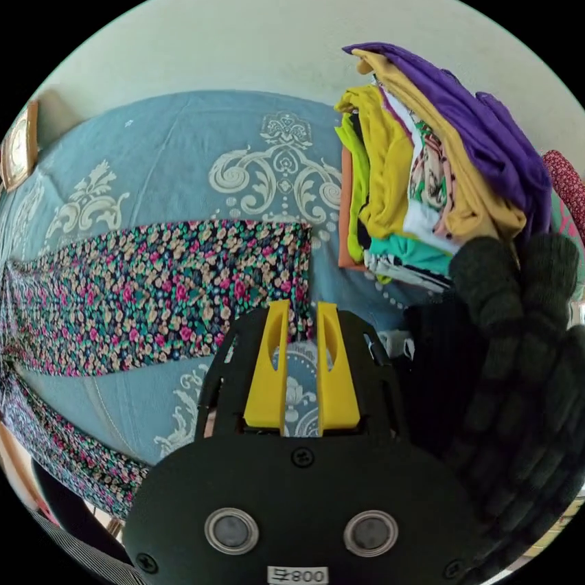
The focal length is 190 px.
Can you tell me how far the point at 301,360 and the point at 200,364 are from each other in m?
0.113

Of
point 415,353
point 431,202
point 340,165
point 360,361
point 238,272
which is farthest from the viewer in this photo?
point 340,165

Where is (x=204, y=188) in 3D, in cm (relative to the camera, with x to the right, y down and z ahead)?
(-12.2, -14.4, 23.2)

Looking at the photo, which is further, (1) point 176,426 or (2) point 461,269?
(1) point 176,426

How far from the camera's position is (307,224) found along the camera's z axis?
24.7 centimetres

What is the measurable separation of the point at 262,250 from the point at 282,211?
0.064m

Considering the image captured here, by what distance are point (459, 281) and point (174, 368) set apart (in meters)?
0.264

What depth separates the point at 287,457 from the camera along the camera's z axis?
0.133 ft

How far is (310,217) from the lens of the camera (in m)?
0.254

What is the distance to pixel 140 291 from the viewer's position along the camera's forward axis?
188 mm

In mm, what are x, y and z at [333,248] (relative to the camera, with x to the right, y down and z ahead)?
(54, -59, 249)

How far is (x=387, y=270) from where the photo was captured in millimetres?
204

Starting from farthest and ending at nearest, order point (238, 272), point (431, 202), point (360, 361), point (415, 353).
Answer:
point (238, 272) > point (415, 353) > point (431, 202) > point (360, 361)

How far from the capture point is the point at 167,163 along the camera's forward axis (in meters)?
0.229

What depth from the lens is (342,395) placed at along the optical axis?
2.48 inches

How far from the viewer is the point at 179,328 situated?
7.54 inches

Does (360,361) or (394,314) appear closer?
(360,361)

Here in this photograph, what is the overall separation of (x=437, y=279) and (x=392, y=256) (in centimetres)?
8.9

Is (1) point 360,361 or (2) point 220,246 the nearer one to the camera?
(1) point 360,361

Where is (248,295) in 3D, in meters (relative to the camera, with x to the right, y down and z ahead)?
(-0.049, 0.003, 0.216)

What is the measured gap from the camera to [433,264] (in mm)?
155

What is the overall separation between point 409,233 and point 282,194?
181mm

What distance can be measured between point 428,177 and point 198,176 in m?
0.276
